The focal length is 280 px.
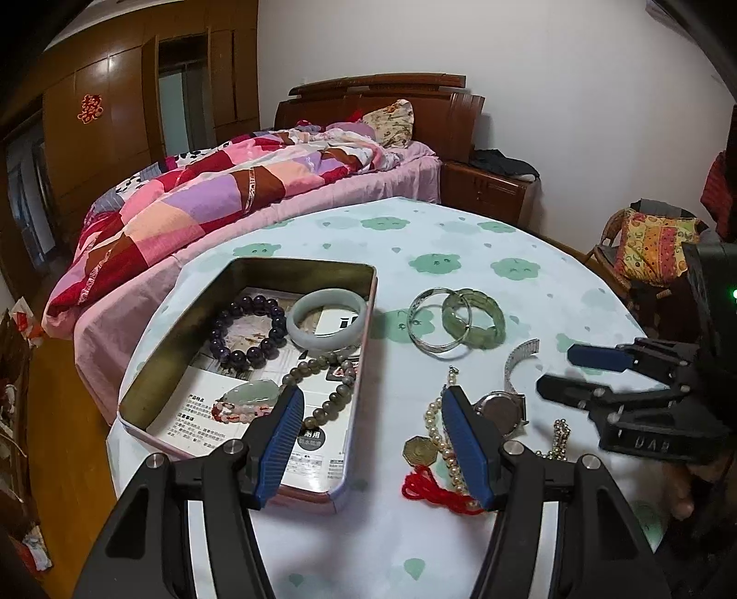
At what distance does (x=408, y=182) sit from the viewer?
4.323ft

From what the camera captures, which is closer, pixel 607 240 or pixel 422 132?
pixel 607 240

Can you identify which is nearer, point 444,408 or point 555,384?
point 444,408

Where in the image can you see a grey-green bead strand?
[327,392]

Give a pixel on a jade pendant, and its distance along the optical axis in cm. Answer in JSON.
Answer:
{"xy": [251, 394], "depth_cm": 18.2}

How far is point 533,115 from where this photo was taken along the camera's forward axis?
3.919 ft

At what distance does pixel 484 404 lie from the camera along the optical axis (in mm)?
173

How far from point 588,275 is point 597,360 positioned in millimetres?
227

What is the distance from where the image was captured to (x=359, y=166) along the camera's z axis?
1.19 metres

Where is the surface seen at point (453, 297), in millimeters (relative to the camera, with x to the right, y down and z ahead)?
(79, -19, 264)

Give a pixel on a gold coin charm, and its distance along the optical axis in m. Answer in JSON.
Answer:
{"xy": [419, 454], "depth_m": 0.166}

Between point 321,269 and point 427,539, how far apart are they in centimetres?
23.3

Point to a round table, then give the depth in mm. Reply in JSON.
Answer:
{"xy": [461, 258], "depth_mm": 342}

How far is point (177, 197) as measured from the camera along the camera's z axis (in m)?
0.69

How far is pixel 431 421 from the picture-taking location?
18.3cm

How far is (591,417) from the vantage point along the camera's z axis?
0.376 ft

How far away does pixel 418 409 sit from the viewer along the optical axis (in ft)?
0.63

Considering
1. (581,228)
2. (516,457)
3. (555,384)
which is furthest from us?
(581,228)

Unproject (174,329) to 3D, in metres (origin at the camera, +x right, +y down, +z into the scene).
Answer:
(-0.149, 0.009, 0.177)

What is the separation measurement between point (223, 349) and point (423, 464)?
174mm

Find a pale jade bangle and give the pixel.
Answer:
[327, 325]

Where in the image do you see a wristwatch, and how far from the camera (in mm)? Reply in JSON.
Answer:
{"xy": [502, 410], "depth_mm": 169}

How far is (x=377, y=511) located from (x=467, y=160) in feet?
5.88
